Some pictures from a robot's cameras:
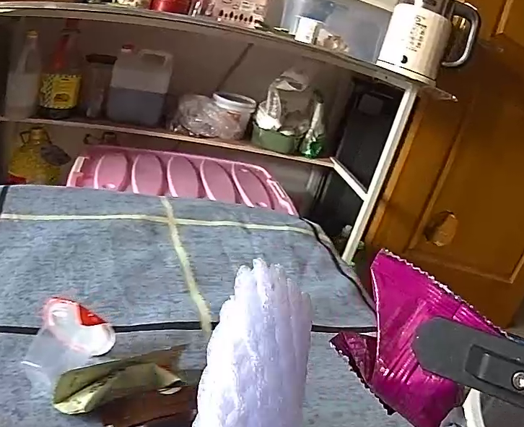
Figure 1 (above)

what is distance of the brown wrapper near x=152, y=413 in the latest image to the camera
Approximately 20.8 centimeters
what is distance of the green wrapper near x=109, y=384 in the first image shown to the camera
Approximately 20.8 centimeters
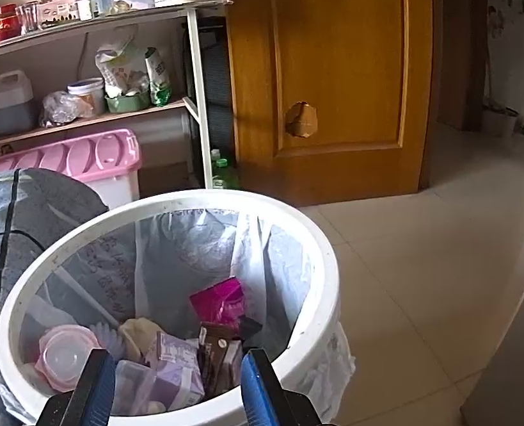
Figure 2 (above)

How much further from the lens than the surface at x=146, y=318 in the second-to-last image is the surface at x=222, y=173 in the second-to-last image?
Approximately 89.8 centimeters
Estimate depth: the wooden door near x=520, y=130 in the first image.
Approximately 122.3 centimeters
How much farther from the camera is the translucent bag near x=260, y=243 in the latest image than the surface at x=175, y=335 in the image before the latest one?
5.9 centimeters
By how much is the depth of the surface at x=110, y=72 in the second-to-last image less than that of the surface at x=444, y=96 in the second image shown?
133.1 centimeters
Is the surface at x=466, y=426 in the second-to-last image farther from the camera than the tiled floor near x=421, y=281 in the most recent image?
No
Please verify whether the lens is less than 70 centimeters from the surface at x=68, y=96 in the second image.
No
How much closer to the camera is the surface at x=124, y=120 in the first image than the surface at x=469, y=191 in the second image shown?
45.7 centimeters
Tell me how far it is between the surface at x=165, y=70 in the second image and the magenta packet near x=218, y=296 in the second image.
Approximately 112.4 centimeters
